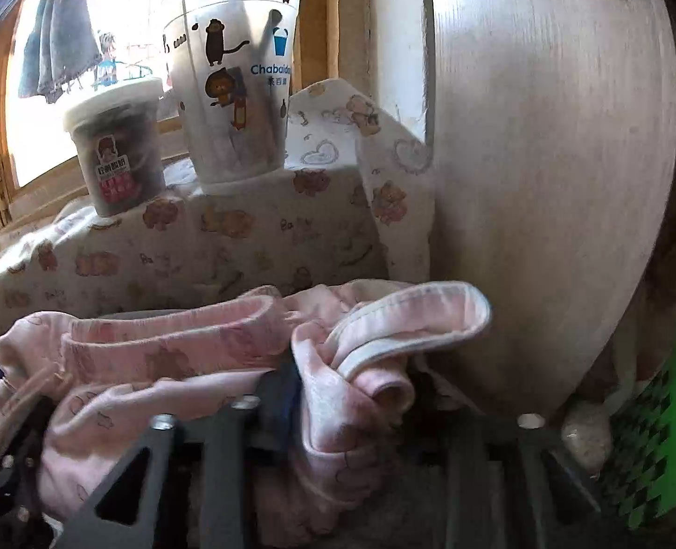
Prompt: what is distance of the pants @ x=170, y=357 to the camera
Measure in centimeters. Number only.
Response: 9.8

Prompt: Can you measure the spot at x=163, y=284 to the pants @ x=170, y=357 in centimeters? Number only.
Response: 14.6

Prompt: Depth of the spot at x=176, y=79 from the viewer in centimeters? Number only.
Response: 14.2

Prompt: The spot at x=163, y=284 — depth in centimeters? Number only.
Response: 21.5

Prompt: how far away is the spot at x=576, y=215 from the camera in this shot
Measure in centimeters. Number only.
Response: 12.3

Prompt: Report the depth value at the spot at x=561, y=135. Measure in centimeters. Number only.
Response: 11.5

